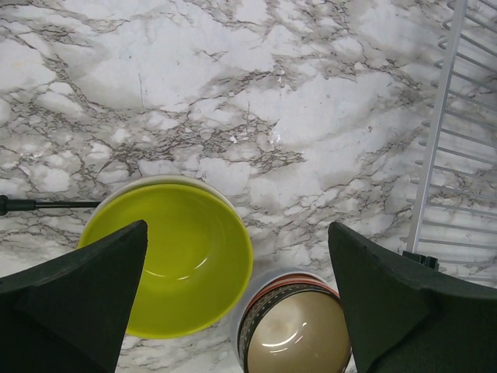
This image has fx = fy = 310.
> If the camera were level and pointing due north, would the lime green bowl seen at (171,260) be toward the east or west?
West
> Pulling the lime green bowl seen at (171,260) to centre it in the picture: is the leading edge its right or left side?
Right
